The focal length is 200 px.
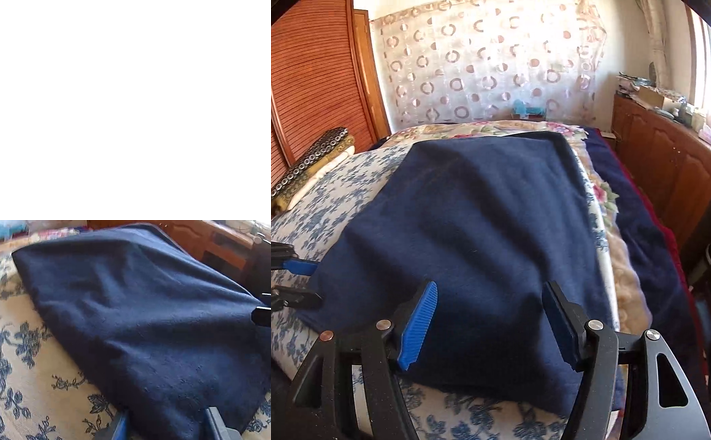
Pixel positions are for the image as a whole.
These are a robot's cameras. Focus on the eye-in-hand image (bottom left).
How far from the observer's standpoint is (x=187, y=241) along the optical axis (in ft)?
4.099

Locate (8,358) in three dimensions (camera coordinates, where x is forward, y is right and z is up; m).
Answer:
(0.145, -0.109, -0.018)

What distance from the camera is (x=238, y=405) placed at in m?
0.125

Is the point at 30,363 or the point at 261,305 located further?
the point at 261,305

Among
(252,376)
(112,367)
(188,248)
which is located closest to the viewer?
(112,367)

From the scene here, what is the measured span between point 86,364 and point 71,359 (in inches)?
0.80

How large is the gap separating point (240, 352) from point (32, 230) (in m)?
2.067

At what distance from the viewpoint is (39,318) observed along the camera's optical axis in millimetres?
184

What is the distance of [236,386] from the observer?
13.3 centimetres

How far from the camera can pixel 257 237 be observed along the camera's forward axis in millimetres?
570

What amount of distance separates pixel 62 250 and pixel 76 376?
167 millimetres

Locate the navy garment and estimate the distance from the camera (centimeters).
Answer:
(146, 328), 14.4 centimeters

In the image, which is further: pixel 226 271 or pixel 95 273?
pixel 226 271

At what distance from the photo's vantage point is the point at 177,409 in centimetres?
10.6

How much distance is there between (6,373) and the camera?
0.135 meters

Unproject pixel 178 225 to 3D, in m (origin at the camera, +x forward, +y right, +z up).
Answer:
(1.252, 0.265, 0.749)

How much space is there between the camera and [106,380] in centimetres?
12.9

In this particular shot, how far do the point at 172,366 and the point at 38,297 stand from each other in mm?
150
